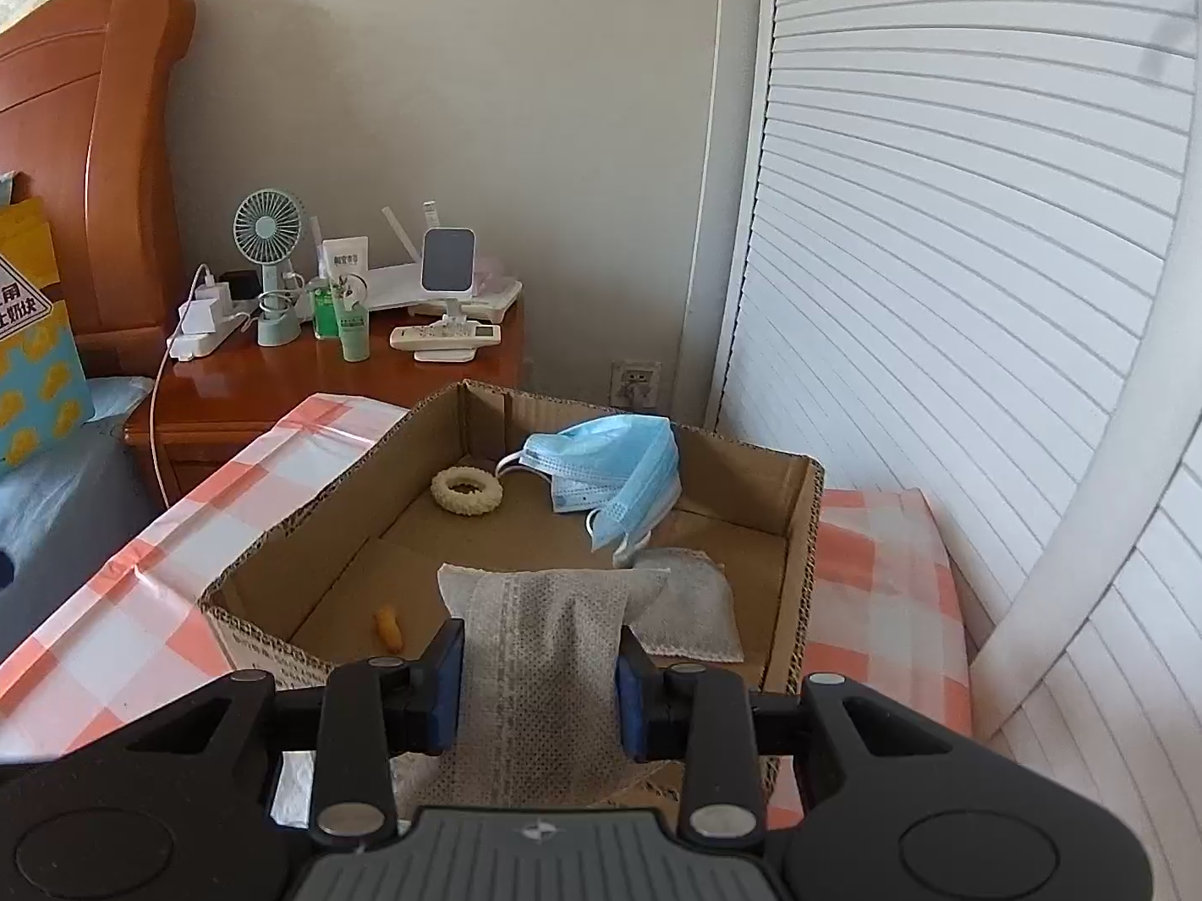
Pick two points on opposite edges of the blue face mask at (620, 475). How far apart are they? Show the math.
Actual span ≈ 8.6 cm
Edge pixels: (563, 430), (667, 513)
Span in the image = √((667 − 563)² + (513 − 430)²) = 133 px
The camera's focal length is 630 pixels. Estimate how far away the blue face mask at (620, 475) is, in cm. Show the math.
Depth = focal length × actual span / span in the image = 630 × 8.6 / 133 = 40.7 cm
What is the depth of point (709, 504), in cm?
41.2
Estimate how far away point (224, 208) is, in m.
0.861
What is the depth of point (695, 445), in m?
0.394
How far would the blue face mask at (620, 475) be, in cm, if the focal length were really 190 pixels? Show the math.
Depth = focal length × actual span / span in the image = 190 × 8.6 / 133 = 12.3 cm
